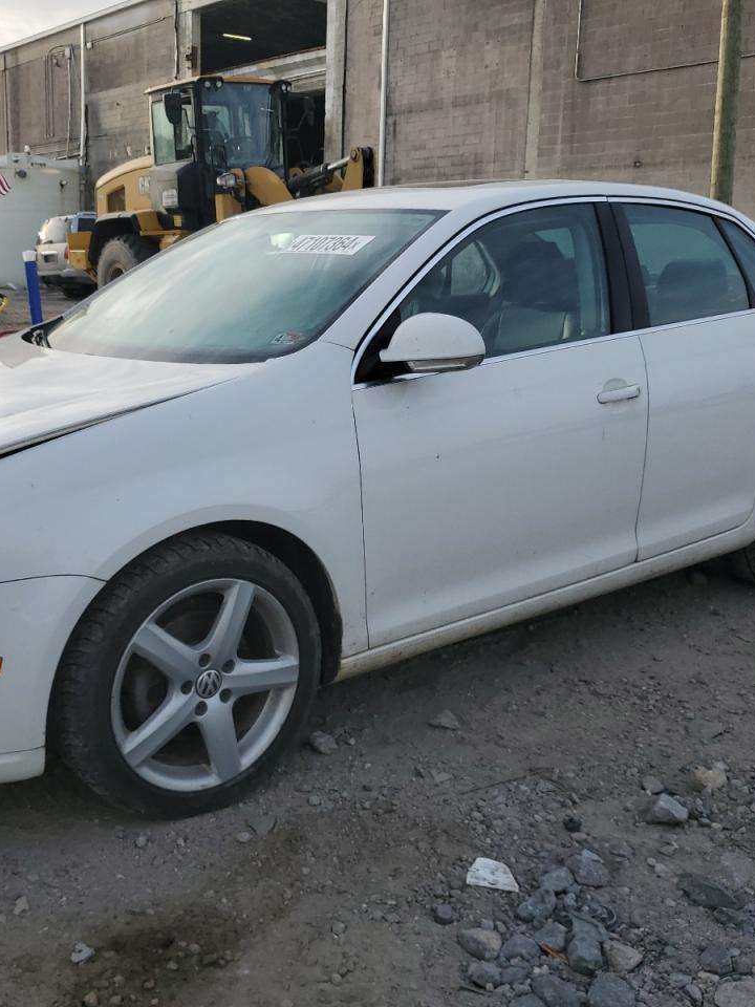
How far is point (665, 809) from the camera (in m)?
2.82
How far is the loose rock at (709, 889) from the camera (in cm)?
252.7
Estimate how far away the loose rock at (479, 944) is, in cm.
235.0
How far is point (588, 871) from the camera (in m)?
2.60
